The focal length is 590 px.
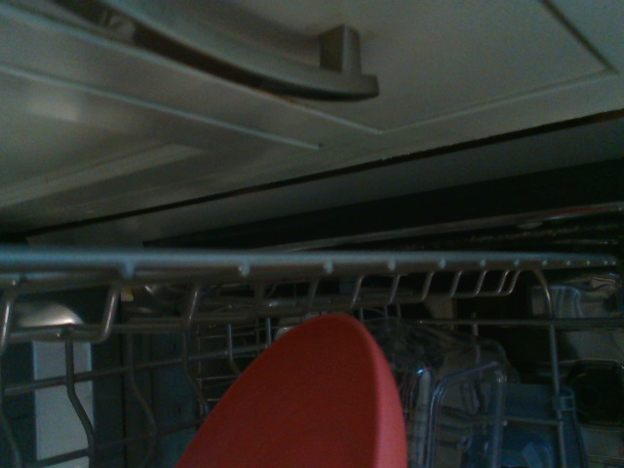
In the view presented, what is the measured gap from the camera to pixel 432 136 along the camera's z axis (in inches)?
13.96

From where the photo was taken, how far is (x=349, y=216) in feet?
1.545

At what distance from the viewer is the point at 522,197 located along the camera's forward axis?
1.265ft

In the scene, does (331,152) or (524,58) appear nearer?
(524,58)

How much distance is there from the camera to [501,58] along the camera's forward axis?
0.797ft

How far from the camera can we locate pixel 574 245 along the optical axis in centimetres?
40.4

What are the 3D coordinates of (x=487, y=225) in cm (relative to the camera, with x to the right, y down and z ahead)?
(12.1, -0.2, 41.1)

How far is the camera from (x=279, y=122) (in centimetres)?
30.4

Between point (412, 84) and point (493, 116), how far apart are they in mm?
78

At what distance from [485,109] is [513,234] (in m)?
0.143

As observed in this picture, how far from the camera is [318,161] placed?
1.321 feet

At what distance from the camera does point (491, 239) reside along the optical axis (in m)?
0.429

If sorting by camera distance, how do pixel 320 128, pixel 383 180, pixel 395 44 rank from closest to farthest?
1. pixel 395 44
2. pixel 320 128
3. pixel 383 180

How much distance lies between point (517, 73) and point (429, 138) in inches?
4.02

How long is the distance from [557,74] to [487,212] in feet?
0.486

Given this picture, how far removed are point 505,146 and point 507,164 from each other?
0.012 metres

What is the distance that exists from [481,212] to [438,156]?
52 mm

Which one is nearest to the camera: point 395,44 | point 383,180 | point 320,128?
point 395,44

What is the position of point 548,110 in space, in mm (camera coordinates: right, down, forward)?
(125, -63, 317)

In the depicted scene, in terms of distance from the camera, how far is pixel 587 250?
401 mm

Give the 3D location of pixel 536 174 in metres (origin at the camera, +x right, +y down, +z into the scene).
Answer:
(0.144, -0.035, 0.383)

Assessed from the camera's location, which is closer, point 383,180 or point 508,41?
point 508,41

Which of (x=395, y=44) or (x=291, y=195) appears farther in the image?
(x=291, y=195)
